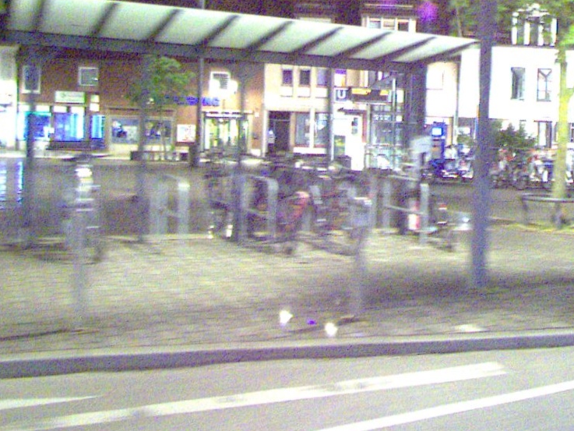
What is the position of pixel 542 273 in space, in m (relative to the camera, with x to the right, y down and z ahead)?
(2.52, 0.55, 7.39)

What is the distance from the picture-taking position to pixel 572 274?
7.29 meters

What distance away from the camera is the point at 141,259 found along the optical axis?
7.91 m

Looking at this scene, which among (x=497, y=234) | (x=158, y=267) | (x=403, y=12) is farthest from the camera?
(x=403, y=12)

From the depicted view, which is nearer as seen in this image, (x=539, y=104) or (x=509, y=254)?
(x=509, y=254)

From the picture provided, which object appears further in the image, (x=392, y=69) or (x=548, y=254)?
(x=392, y=69)

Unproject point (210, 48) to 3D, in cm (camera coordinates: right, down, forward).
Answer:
(-91, -196, 940)

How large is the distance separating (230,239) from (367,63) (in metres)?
2.98

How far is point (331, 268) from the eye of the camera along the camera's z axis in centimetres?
763

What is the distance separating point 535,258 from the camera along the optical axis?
8257mm

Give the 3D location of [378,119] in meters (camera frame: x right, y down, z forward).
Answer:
(4.19, -4.17, 34.26)

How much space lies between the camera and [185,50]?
9316 millimetres

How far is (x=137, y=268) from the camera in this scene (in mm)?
7513

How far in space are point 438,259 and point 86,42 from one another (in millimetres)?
4610

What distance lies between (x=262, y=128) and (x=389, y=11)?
10.7 metres

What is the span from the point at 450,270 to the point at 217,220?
4.48 meters

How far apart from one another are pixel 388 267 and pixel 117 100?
43.1 metres

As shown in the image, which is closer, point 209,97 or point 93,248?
point 93,248

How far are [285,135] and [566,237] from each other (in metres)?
41.5

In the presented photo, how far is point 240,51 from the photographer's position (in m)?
9.57

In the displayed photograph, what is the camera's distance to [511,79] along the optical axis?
49.8 m

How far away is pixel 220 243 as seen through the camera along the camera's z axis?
29.5 feet

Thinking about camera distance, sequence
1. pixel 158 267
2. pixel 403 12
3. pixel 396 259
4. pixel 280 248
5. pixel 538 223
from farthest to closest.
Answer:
pixel 403 12 > pixel 538 223 > pixel 280 248 > pixel 396 259 > pixel 158 267
